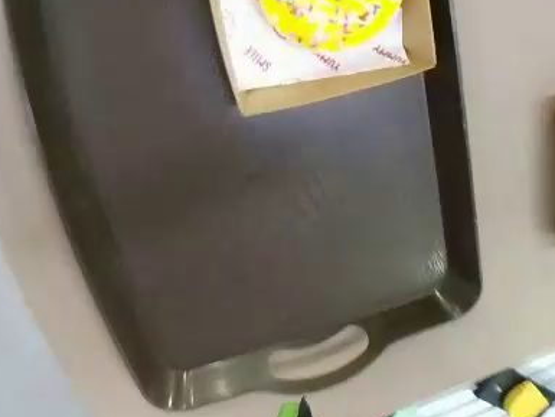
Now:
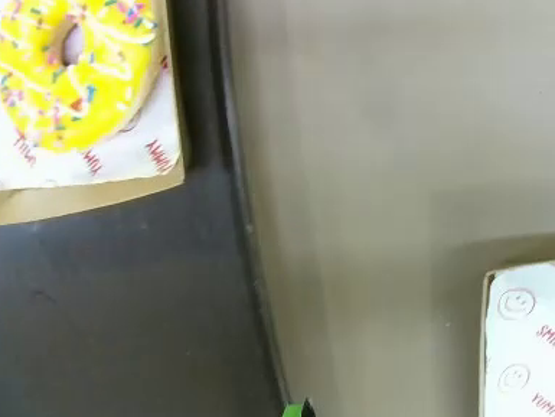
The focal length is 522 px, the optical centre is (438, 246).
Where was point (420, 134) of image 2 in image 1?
[522, 38]
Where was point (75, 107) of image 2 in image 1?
[362, 18]
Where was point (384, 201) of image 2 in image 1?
[506, 75]
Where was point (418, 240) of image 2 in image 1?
[522, 96]
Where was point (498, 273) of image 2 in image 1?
out of view
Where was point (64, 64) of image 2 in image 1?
out of view
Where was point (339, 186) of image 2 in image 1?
[484, 69]
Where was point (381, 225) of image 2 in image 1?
[505, 90]
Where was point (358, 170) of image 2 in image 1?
[493, 59]
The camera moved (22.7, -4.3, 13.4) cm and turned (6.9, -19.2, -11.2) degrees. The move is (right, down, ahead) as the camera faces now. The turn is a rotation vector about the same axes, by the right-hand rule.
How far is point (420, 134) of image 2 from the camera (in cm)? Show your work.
Same point in image 1: (522, 38)
Lens distortion: too large to triangulate
Depth ≈ 22.2 cm
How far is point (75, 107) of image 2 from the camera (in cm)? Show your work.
Same point in image 1: (362, 18)
Lens distortion: too large to triangulate
Depth ≈ 17.0 cm
